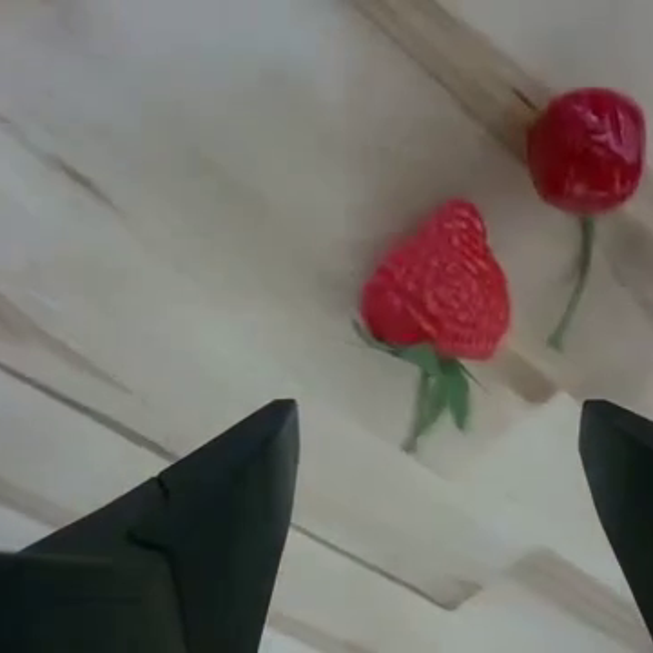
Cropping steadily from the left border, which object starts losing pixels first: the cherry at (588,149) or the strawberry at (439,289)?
The strawberry.
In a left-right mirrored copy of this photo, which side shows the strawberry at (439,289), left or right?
Left.
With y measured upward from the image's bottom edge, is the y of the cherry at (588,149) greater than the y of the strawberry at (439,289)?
Yes.
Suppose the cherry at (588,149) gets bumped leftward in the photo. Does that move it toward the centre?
Yes.
